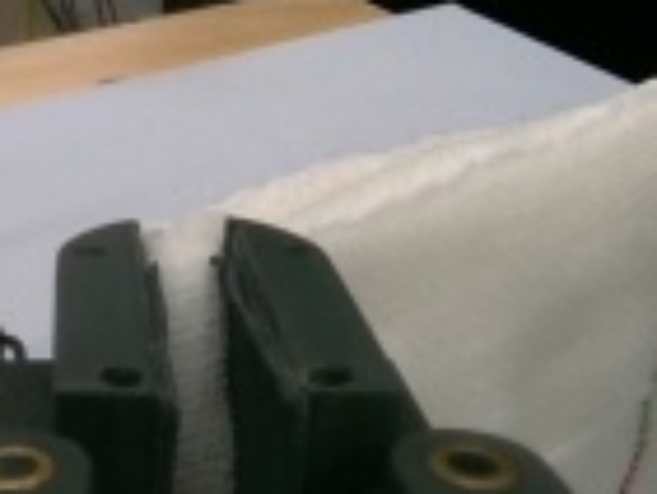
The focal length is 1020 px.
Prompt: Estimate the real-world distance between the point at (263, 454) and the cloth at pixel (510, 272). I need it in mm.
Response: 58 mm

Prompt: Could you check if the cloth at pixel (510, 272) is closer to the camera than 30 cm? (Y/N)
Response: Y

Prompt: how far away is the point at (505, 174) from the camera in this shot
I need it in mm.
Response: 140 mm

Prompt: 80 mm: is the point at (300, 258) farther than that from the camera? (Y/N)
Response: Y

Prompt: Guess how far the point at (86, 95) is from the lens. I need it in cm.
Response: 49.4 cm

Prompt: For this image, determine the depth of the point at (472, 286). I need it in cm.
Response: 13.1 cm

